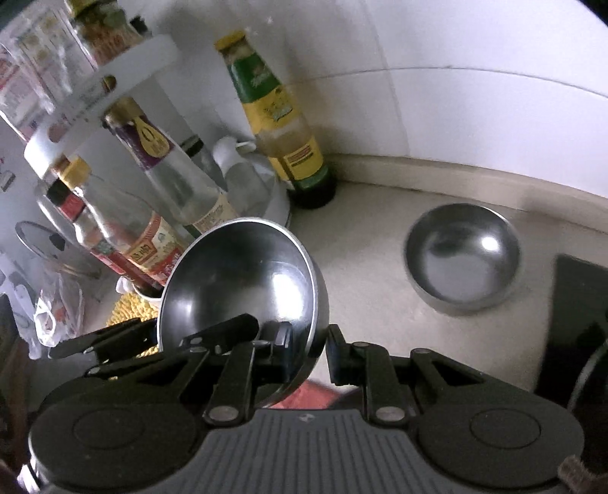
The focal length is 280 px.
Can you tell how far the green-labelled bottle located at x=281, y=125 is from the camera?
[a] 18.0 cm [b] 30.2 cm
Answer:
[b]
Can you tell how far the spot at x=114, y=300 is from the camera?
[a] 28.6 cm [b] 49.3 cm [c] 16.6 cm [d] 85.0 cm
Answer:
[b]
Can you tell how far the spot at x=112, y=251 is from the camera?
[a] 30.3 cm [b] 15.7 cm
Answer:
[a]
